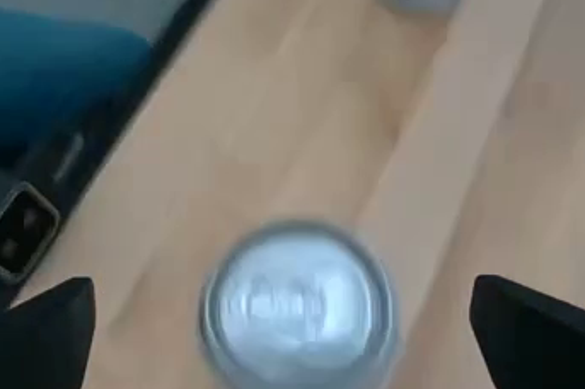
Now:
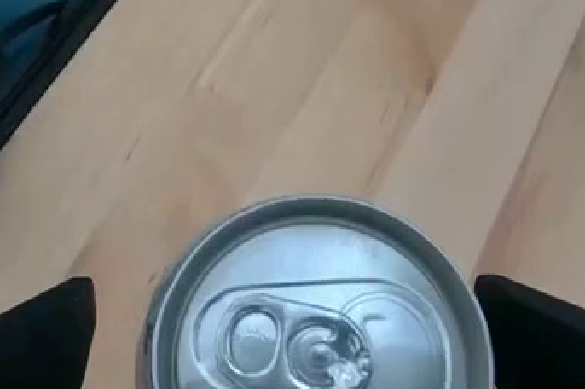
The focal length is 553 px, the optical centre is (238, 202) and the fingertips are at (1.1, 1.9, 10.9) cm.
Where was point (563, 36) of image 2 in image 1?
[497, 93]
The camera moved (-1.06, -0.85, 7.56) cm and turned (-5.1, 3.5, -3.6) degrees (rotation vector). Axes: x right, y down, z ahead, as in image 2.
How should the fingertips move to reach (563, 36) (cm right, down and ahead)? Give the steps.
Same point in image 1: (497, 93)
Lens distortion: small
With the camera's turn undone = (497, 93) rotated by (5.1, -3.5, 3.6) degrees = (469, 60)
Parallax in x = 469 − 563 = -94 px
Pixels from centre = 469 − 238 = 231 px
Depth = (focal length × move right − pixels from centre × move ahead) ÷ parallax = (553 × (-1.06) − 231 × 7.56) ÷ (-94) = (-586.18 − 1746.36) ÷ (-94) = -2332.54 ÷ (-94) = 24.8 cm
Right of the camera ≈ 14.7 cm
Down from the camera ≈ -7.6 cm
From the fingertips = (right, down, depth) − fingertips = (14.7, -7.6, 24.8) − (1.1, 1.9, 10.9) = (13.6, -9.5, 13.9) cm
Between the fingers? no
